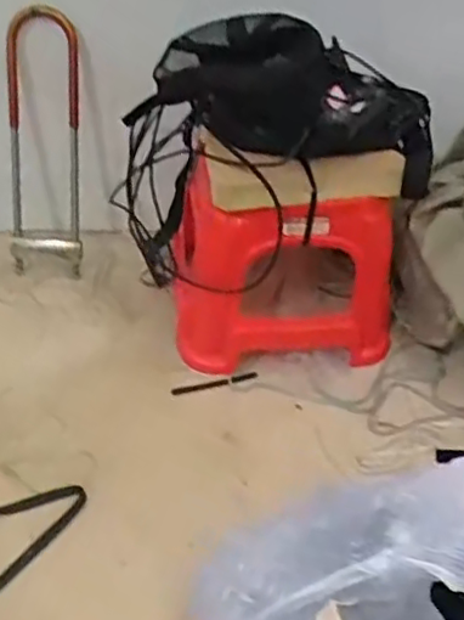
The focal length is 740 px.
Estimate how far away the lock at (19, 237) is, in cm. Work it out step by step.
Endpoints: (42, 4), (45, 252)
True size ≈ 36.9 cm
Apparent size = √((45 - 42)² + (252 - 4)²) = 248 px
Distance from the camera = focal length · true size / apparent size = 740 · 36.9 / 248 = 110.1 cm
